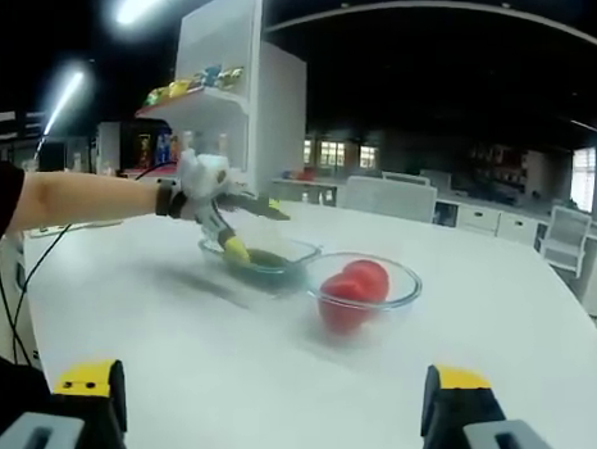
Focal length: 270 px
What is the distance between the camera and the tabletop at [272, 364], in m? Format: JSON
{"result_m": 0.254}
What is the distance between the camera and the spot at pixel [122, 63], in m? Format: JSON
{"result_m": 3.135}
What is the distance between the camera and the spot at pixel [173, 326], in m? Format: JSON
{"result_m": 0.299}
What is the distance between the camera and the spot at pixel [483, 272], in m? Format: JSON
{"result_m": 0.524}
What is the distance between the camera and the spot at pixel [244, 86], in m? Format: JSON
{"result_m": 1.280}
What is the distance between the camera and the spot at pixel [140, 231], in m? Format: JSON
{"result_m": 0.723}
